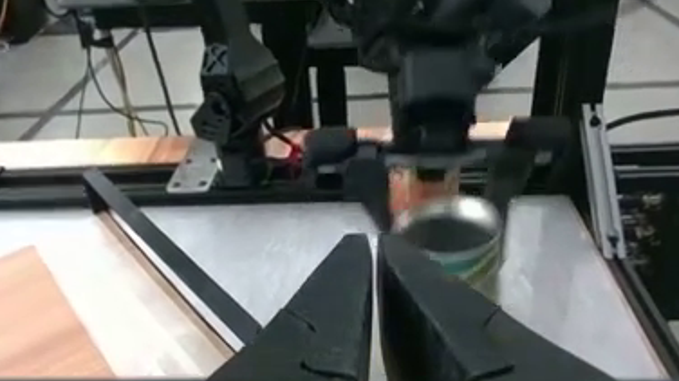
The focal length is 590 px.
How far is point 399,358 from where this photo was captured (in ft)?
0.282

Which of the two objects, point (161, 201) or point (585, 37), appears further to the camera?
point (161, 201)

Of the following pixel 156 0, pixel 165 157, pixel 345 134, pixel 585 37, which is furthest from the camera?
pixel 156 0

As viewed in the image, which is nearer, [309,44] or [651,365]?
[651,365]

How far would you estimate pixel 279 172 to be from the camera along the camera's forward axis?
2.253ft

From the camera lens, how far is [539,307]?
50.2 cm

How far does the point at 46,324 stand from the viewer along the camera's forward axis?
305 millimetres

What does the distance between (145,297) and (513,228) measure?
0.392 metres

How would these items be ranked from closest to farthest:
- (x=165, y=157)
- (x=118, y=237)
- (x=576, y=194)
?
(x=118, y=237)
(x=576, y=194)
(x=165, y=157)

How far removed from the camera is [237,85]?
0.590 m

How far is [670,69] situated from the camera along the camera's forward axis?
9.644ft

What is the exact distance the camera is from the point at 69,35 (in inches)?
161.45

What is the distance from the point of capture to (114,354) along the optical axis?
28.6 cm

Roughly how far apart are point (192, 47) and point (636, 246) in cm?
322.6

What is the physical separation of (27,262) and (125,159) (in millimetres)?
419

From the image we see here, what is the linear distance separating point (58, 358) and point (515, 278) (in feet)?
1.264

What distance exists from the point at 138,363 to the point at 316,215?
36.5 centimetres

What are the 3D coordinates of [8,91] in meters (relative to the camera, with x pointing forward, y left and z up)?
(3.272, 1.918, 0.574)

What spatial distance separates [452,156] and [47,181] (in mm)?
528

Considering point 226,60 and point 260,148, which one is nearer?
point 226,60

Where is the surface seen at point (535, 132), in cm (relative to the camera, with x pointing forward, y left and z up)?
(40.3, -13.4, 4.0)

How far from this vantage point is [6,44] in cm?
397.0

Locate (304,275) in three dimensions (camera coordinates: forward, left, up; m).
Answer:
(0.552, 0.034, -0.079)
